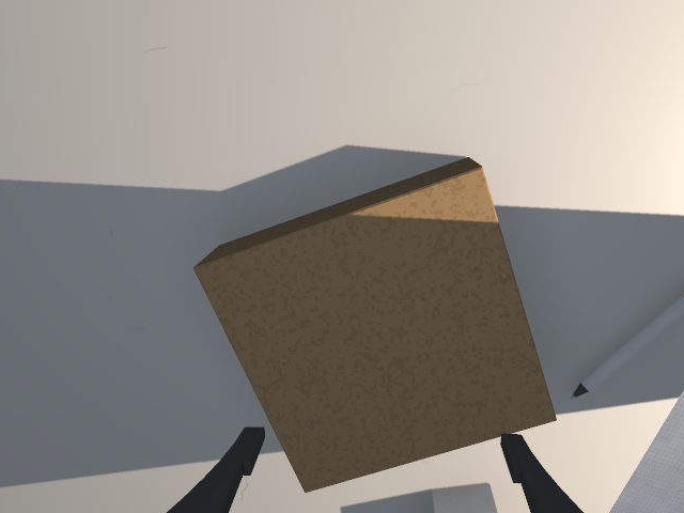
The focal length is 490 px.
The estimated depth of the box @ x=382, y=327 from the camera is 230 millimetres.
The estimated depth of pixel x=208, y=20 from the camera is 232 millimetres.
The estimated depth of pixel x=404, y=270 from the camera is 221 millimetres.
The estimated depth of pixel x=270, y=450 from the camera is 302 millimetres.
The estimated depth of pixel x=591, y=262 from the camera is 250 millimetres.
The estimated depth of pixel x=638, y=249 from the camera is 246 millimetres.
